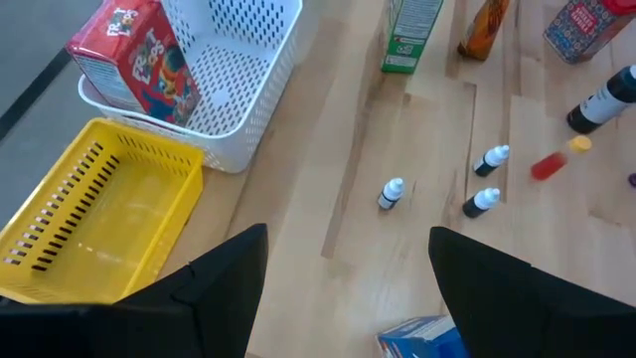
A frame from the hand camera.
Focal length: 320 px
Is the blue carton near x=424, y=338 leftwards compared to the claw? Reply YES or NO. NO.
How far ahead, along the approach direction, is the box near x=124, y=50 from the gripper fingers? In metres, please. Roughly 0.156 m.
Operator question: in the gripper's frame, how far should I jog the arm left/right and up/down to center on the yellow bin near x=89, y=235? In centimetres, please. 22.6 cm left, 9.2 cm down.
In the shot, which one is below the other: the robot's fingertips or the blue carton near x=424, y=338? The blue carton near x=424, y=338.
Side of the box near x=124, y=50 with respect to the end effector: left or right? Left.
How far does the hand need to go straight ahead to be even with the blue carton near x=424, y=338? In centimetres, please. Roughly 4.5 cm.
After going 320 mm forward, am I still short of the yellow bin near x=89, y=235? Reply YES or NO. NO.
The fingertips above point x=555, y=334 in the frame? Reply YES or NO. YES.
